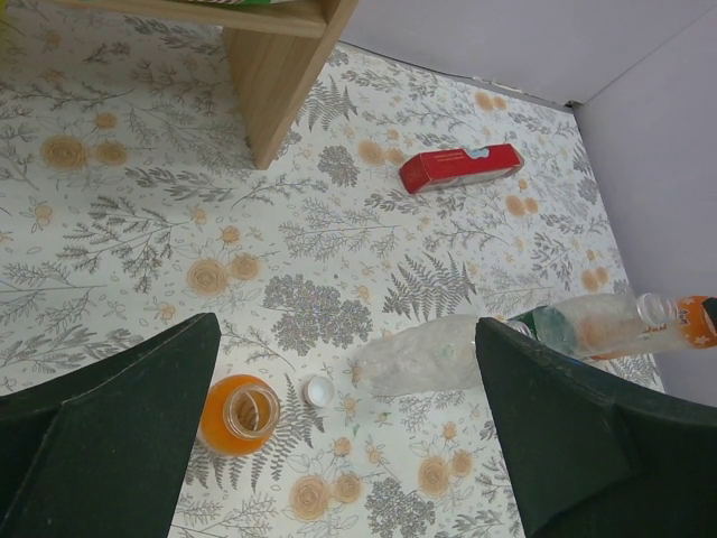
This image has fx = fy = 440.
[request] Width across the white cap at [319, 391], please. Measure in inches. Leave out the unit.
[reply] 1.2
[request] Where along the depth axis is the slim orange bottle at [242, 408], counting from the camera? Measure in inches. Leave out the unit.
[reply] 12.8
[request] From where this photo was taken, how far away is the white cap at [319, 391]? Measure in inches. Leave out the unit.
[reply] 17.6
